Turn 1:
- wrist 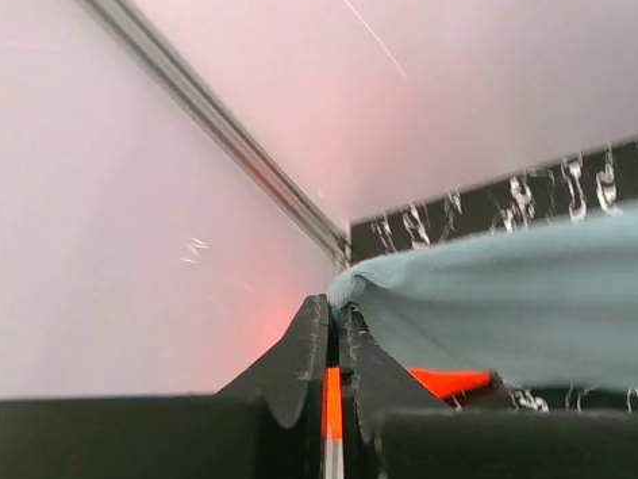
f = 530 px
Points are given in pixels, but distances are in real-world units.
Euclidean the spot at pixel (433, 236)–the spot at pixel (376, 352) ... 69 centimeters
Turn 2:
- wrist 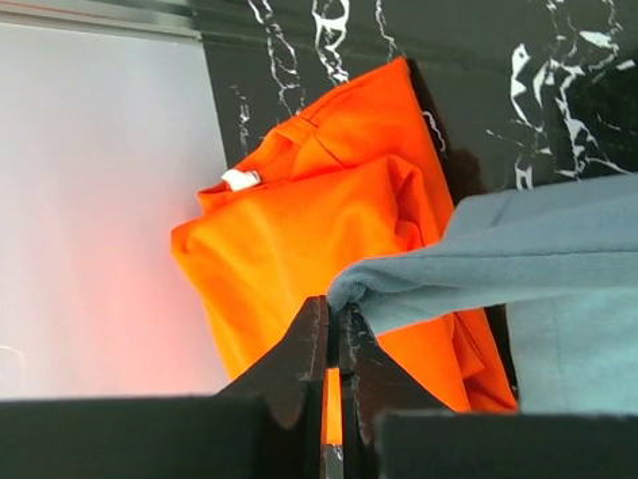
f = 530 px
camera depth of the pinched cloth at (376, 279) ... 14 centimeters
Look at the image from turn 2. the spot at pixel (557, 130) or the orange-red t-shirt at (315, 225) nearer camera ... The spot at pixel (557, 130)
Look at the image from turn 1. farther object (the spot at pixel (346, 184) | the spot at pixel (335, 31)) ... The spot at pixel (346, 184)
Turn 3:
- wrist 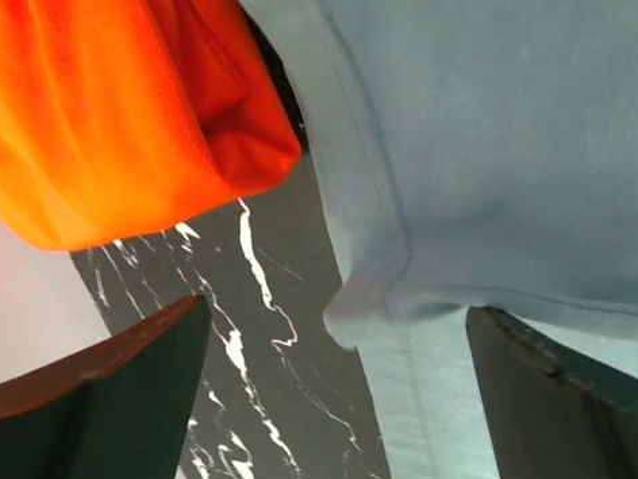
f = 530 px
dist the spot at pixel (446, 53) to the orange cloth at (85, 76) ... 11 centimeters
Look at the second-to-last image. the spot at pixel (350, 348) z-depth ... 11 centimeters
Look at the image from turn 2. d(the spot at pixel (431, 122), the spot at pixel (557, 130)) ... 6 centimeters
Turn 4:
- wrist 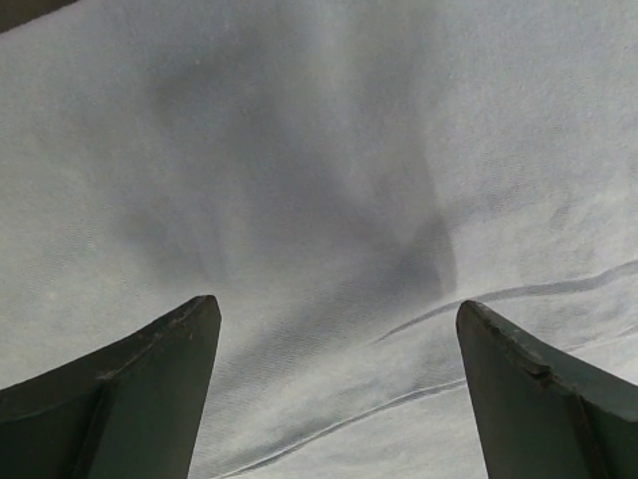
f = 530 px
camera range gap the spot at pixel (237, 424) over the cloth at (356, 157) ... 5 centimeters
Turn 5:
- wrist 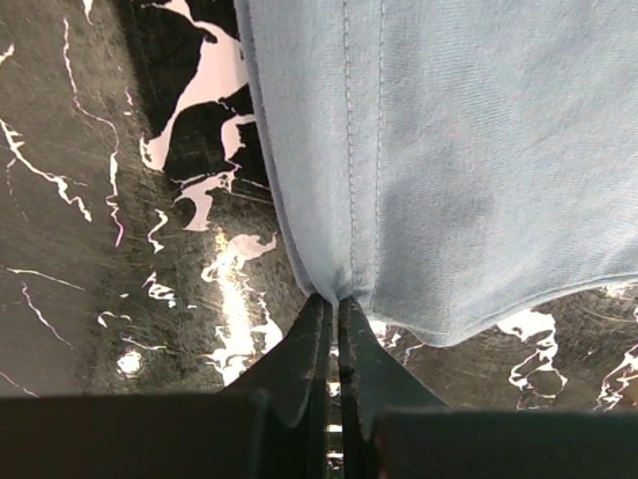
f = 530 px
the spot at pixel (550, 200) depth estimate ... 13 centimeters
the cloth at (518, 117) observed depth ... 11 centimeters
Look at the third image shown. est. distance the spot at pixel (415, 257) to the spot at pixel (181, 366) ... 8 centimeters
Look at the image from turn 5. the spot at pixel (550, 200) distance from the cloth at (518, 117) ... 3 centimeters
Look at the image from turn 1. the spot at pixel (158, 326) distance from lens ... 50 centimeters
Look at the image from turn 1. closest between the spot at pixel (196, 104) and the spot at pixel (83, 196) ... The spot at pixel (83, 196)
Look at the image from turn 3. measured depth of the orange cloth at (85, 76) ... 16 centimeters
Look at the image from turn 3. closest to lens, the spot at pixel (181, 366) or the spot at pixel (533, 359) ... The spot at pixel (533, 359)
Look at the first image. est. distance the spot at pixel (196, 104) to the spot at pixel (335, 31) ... 18 centimeters
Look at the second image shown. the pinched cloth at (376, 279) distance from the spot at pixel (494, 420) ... 11 centimeters
